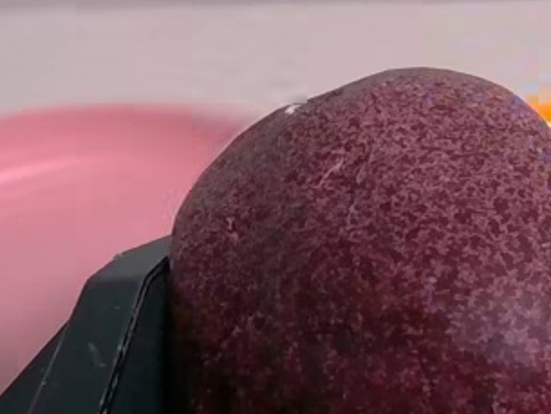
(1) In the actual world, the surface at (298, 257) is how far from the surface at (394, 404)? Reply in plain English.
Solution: The estimated distance from the surface at (394, 404) to the surface at (298, 257) is 0.6in.
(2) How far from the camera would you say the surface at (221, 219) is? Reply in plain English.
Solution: The estimated depth of the surface at (221, 219) from the camera is 3.1in.
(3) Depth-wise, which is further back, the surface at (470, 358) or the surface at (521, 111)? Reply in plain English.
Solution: Of the surface at (470, 358) and the surface at (521, 111), the one with the larger depth is the surface at (521, 111).
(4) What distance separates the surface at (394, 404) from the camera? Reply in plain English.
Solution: The image puts the surface at (394, 404) at a depth of 2.5in.
